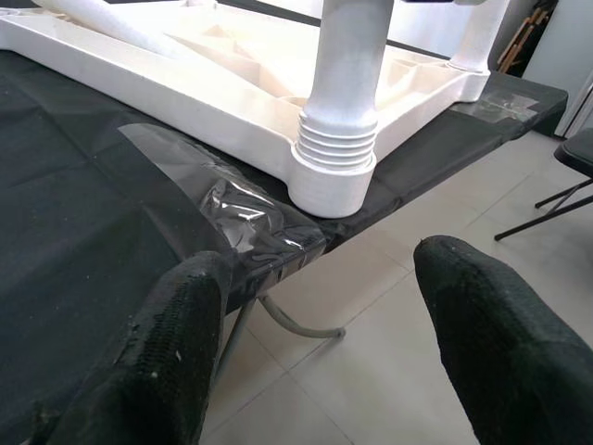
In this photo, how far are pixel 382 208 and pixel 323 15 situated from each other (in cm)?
13.0

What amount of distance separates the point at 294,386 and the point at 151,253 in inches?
29.17

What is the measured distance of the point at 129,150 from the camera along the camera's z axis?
0.269 meters

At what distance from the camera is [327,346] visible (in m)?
0.898

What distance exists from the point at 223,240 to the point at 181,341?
14.3 centimetres

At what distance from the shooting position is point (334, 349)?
894mm

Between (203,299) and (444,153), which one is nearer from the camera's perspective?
(203,299)

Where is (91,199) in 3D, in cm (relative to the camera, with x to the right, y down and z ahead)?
(-12.6, -1.4, 22.5)

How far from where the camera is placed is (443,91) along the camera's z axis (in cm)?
40.2

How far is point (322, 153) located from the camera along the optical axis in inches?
8.88

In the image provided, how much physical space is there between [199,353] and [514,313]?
5.8 centimetres

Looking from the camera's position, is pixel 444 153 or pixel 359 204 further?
pixel 444 153

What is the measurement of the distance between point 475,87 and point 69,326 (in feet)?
1.604

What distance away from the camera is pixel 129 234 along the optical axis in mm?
204

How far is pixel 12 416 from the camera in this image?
0.428 feet

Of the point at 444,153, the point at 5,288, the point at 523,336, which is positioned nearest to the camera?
the point at 523,336

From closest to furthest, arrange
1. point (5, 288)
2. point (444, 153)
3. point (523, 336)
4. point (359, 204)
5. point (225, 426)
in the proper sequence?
point (523, 336) → point (5, 288) → point (359, 204) → point (444, 153) → point (225, 426)

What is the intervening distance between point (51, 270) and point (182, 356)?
0.152 m

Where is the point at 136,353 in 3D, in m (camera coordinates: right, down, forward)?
(-0.026, 0.021, 0.060)

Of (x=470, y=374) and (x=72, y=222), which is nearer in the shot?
(x=470, y=374)

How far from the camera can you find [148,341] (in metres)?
0.062

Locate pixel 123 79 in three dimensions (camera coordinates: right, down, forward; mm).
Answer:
(-149, -121, 316)

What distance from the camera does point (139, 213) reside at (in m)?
0.217
